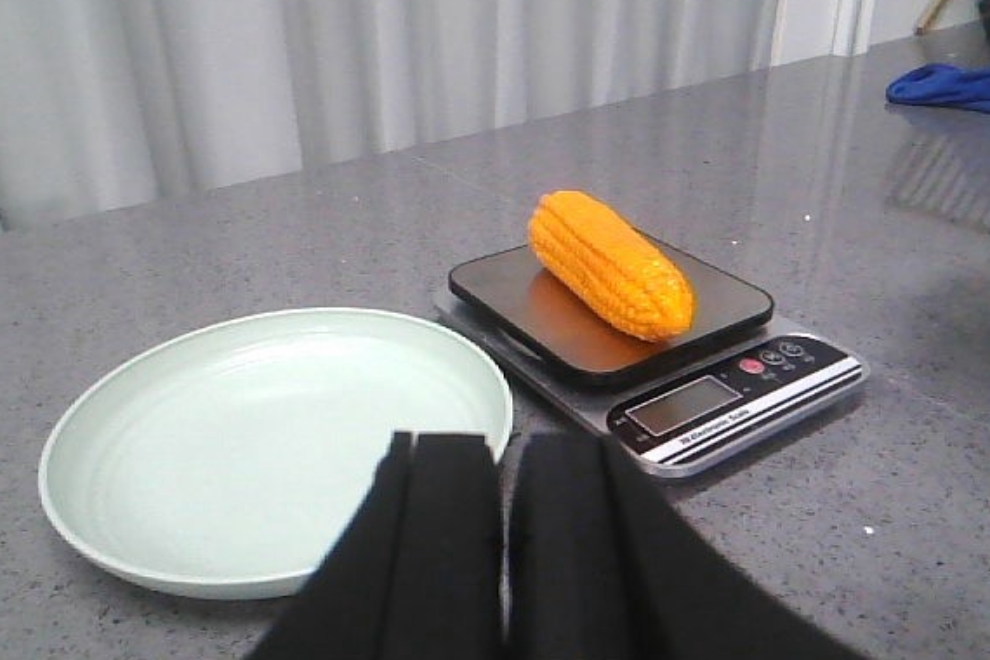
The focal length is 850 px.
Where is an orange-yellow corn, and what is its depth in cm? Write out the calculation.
Location: (580, 238)
Opposite edges: (582, 298), (640, 235)
Size in the image = √((640 − 582)² + (298 − 235)²) = 86 px
Actual size ≈ 4.5 cm
Depth = focal length × actual size / size in the image = 850 × 4.5 / 86 = 44.5 cm
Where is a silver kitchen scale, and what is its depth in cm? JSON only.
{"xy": [688, 400], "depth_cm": 40.1}
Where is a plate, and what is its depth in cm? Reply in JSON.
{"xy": [205, 473], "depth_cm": 37.9}
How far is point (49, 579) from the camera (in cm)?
33.0
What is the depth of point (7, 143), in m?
0.633
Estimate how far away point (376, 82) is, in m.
0.773
